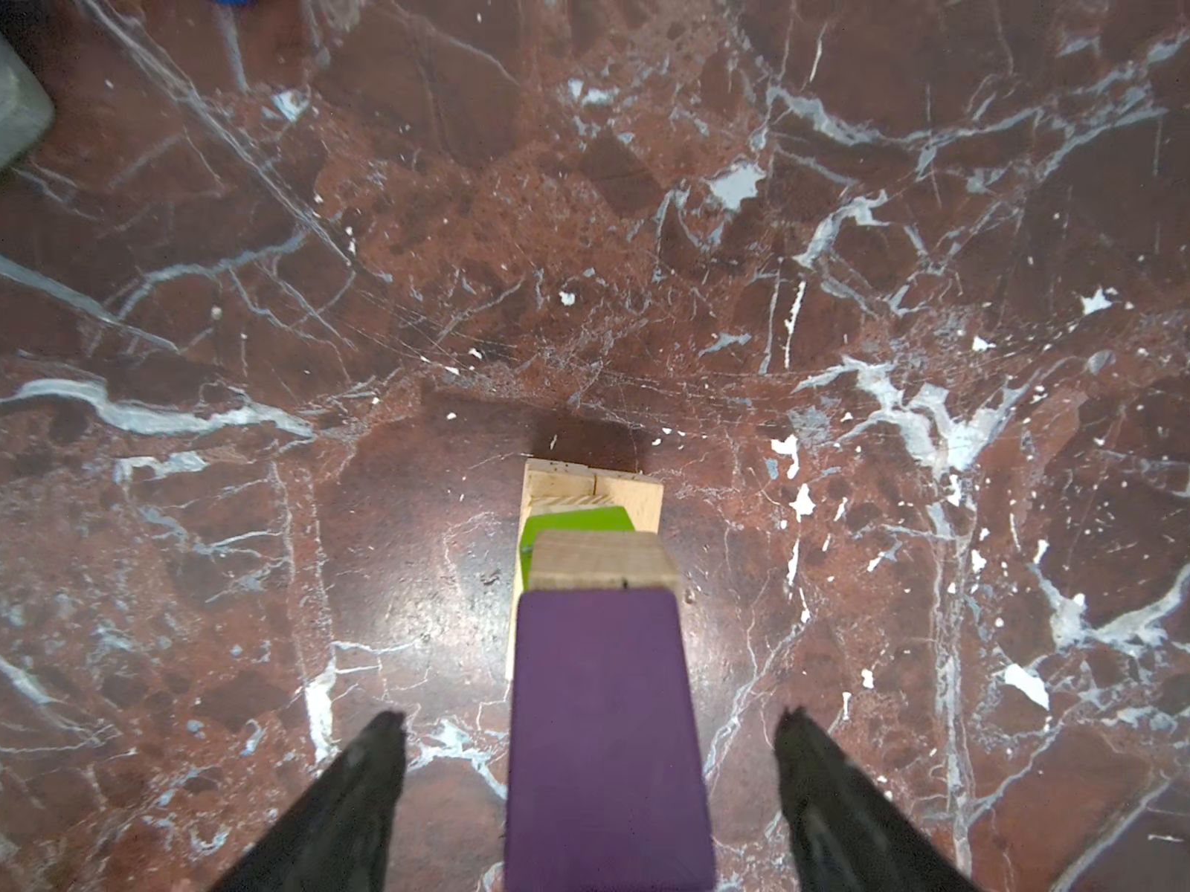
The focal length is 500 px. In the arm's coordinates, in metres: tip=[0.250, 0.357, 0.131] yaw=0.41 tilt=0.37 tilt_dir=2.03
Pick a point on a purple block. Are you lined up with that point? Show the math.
Purple block: at (606, 809)
Spot straight below the gripper: (579, 736)
Offset right in the picture ≈ 0.004 m
Offset up in the picture ≈ 0.002 m
Picture right, in the arm's axes = (cos(yaw), sin(yaw)) = (cos(0.41), sin(0.41)) = (0.917, 0.399)
Picture up, in the arm's axes = (-sin(yaw), cos(yaw)) = (-0.399, 0.917)
Move = offset right × picture right + offset up × picture up = 0.004 × (0.917, 0.399) + 0.002 × (-0.399, 0.917) = (0.003, 0.003) m
Goal = tip + move = (0.250, 0.357) + (0.003, 0.003) = (0.253, 0.360) m
Length of the move = √(0.003² + 0.003²) = 0.004 m
Lined up (within 0.02 m)? 0.004 < 0.02, so yes
